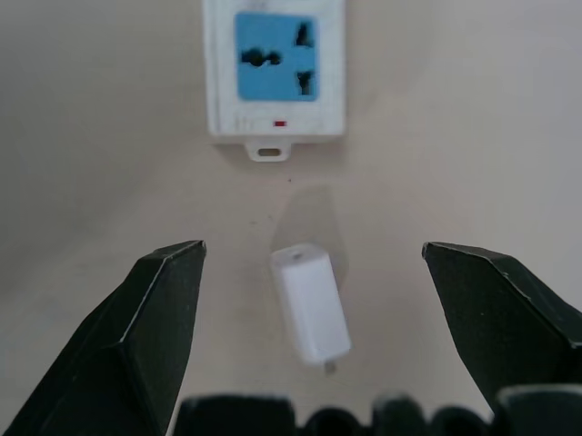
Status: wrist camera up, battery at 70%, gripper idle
I'm wondering how far the spot at (382, 112) is from the spot at pixel (311, 302).
approx 111 millimetres

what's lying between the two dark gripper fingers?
a small white block

In the actual world, the spot at (229, 43) is how far from the spot at (289, 145)?
Best guess: 56 millimetres.

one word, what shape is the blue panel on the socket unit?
Square

How far off is the spot at (335, 413) from whoever took this picture?
Estimated at 53 millimetres.

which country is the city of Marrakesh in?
Marrakesh is in Morocco.

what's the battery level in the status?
The battery is at 70%.

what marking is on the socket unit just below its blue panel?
small red mark

